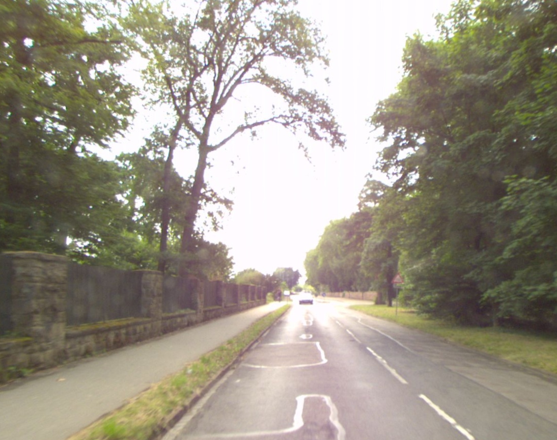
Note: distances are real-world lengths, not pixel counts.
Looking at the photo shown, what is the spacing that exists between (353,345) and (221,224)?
65.0 ft

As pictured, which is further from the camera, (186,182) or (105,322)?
(186,182)

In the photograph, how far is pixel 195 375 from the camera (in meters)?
8.31

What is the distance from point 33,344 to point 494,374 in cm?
956

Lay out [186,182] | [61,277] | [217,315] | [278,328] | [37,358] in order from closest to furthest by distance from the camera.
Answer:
[37,358]
[61,277]
[278,328]
[217,315]
[186,182]

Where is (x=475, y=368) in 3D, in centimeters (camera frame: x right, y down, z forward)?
(490, 365, 1080)

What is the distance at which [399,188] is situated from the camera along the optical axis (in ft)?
69.1

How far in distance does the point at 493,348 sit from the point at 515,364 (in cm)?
264

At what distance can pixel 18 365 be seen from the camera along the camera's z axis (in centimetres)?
737

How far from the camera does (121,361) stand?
10.2 metres

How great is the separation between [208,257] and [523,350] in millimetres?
20652

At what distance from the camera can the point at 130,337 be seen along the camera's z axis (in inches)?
472

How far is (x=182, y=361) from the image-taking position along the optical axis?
34.4ft

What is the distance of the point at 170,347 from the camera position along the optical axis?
13.0 meters

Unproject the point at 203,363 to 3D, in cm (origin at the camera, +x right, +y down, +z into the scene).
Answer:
(-152, 297, 936)

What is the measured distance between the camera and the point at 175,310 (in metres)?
17.2

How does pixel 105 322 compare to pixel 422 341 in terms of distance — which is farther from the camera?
pixel 422 341

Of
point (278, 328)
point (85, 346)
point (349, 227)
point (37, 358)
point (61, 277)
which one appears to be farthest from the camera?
point (349, 227)

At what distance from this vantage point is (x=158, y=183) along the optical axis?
104 ft

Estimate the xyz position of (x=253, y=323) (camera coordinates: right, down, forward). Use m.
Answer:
(-1.14, 5.08, 22.31)

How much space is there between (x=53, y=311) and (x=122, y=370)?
1739 millimetres

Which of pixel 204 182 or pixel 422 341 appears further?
pixel 204 182

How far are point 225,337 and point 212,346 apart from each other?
8.39 feet
